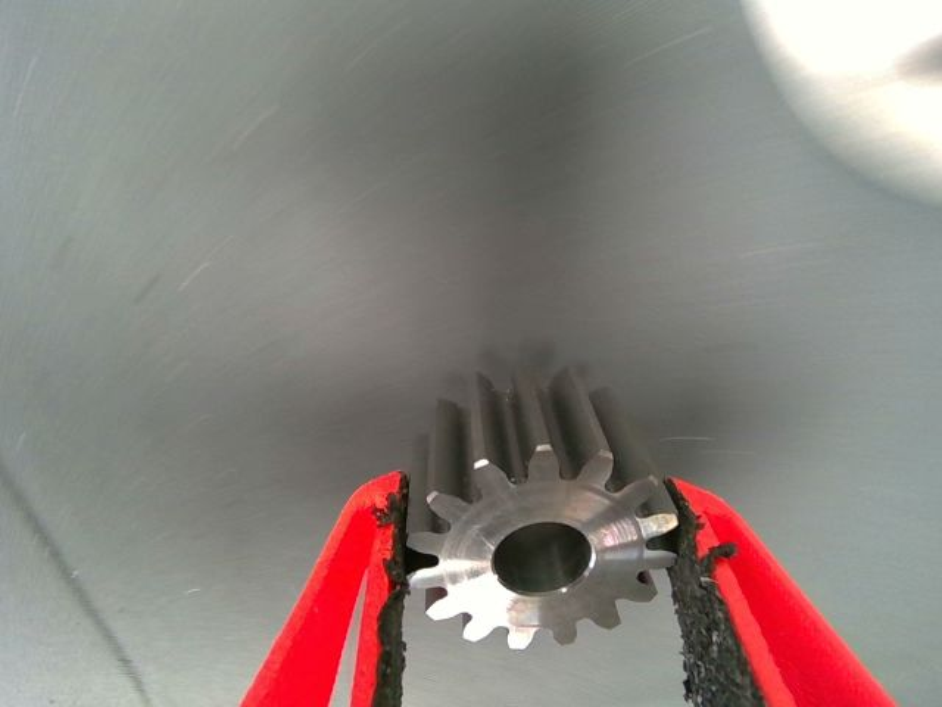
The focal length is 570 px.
Is the grey-steel planetary gear's width under 70 mm? Yes or no?
Yes

From this vantage point, how far off is the grey-steel planetary gear? No need to be exact.
I'd say 81 mm.

